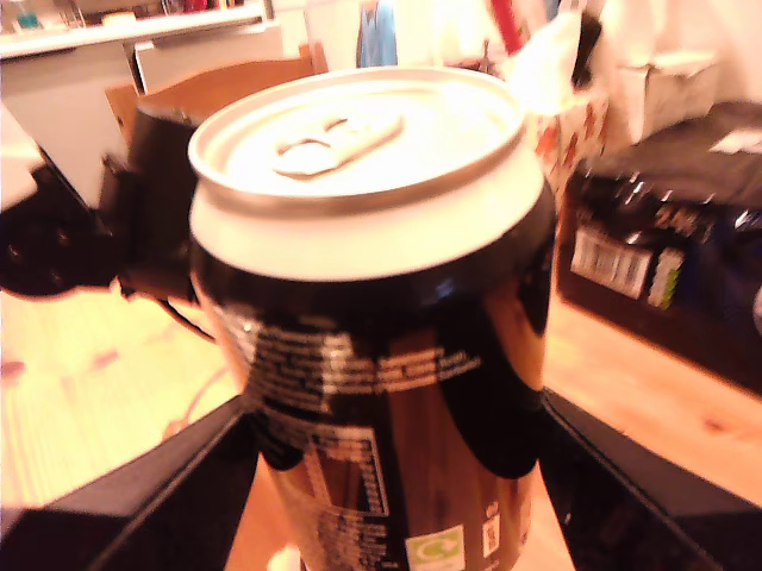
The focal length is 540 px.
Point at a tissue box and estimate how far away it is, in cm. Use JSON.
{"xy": [668, 92], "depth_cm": 52.6}
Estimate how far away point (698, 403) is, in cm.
35.2
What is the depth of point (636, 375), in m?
0.380
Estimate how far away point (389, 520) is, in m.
0.095
